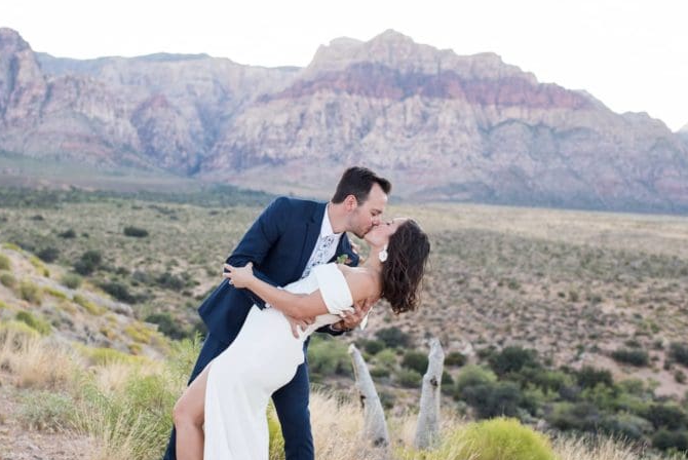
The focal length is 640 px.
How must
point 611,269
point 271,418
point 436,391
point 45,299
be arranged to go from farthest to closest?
1. point 611,269
2. point 45,299
3. point 436,391
4. point 271,418

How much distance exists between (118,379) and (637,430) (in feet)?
42.1

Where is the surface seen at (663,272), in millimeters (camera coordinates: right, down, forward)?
(18863, 2595, 39872)

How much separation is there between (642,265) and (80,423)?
4284 cm

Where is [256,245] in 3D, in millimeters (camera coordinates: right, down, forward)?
(-490, 90, 3520)

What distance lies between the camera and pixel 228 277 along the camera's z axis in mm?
3508

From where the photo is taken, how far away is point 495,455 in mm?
6099

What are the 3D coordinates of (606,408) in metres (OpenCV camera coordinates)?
(6.96, 4.78, 17.63)

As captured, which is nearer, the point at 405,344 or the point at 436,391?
the point at 436,391

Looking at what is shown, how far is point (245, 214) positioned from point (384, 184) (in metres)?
66.0

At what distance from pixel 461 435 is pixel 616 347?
19836mm

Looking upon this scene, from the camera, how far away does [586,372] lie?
20313 mm

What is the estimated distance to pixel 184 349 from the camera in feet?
16.8

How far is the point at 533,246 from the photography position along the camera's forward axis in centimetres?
5079

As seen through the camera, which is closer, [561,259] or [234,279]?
[234,279]

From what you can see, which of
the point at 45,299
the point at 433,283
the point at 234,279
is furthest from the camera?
the point at 433,283

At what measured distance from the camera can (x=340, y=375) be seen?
18.3 metres

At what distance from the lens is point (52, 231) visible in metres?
39.2

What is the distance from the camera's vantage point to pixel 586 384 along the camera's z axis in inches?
782

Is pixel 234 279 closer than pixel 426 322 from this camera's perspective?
Yes

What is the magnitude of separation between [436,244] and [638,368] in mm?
25988

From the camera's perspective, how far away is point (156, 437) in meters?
4.67

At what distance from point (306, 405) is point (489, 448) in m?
3.07
